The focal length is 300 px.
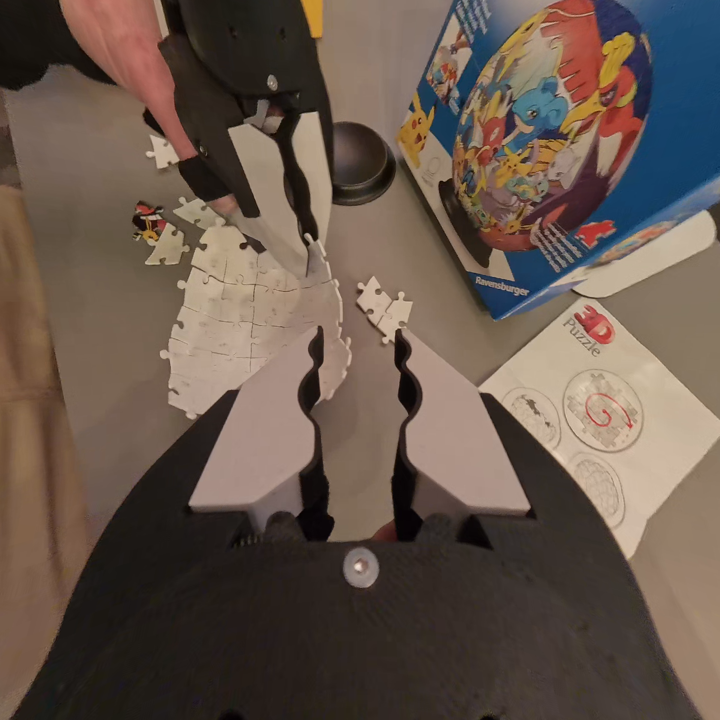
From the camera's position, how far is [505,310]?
0.23 metres

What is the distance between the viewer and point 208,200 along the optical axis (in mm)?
187

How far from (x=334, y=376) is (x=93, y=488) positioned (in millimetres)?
186

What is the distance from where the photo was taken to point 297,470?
6.9 cm

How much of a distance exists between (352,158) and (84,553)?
0.37 metres

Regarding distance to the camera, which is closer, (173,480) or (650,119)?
(173,480)

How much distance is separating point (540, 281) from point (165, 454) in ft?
0.72

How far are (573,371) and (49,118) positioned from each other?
521mm

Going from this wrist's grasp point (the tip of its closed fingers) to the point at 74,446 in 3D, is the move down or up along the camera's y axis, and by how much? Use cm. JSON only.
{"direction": "down", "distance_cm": 7.6}

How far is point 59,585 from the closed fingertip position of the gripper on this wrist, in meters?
0.26

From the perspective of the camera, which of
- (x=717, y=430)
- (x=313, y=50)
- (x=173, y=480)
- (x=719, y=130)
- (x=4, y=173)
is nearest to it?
(x=173, y=480)

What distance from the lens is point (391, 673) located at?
3.9 cm

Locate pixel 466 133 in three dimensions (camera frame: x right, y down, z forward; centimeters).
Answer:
(7.6, -16.1, 21.5)

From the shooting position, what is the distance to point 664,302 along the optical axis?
0.871 ft

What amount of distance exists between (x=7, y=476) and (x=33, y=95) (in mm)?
348

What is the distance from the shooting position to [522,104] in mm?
178

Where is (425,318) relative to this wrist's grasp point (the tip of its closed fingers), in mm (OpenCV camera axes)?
(54, -20, 100)

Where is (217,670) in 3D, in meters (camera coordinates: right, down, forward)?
(-0.019, 0.041, 0.039)

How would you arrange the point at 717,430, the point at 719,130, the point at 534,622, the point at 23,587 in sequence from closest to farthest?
the point at 534,622, the point at 719,130, the point at 23,587, the point at 717,430

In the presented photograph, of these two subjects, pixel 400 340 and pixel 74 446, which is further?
pixel 74 446

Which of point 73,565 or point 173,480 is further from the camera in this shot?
point 73,565

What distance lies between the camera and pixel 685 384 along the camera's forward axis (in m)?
0.25

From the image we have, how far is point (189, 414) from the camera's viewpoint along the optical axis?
200 millimetres

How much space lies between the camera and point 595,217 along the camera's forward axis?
6.41 inches

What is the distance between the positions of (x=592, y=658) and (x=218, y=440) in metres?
0.08

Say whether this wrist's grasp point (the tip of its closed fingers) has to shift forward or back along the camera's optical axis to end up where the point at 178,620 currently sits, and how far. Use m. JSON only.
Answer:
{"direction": "back", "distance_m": 0.109}

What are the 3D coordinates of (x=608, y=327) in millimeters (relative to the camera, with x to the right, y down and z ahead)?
(212, -28, 257)
